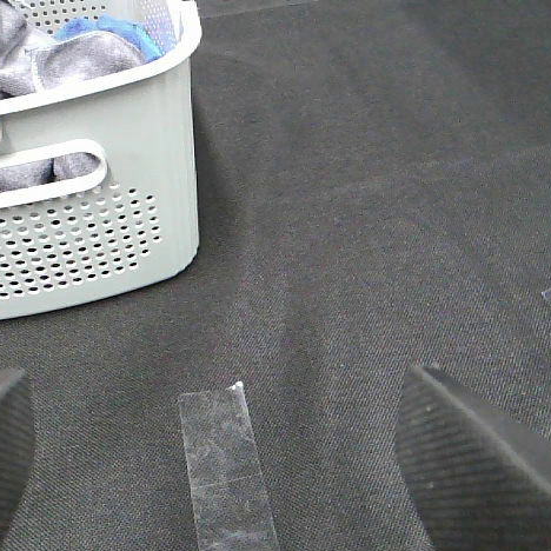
how far away is the grey basket at (75, 247) from the camera in this shot
In metres, please.
0.387 m

State the lateral offset of the grey basket at (75, 247) with respect to the gripper tips. In metres, please.
left 0.088 m

Robot, how far forward along the tool axis is the towel at (34, 59) from your fingertips? In metres, please.
0.372 m

which way to nudge the arm for the towel at (34, 59), left or right
left

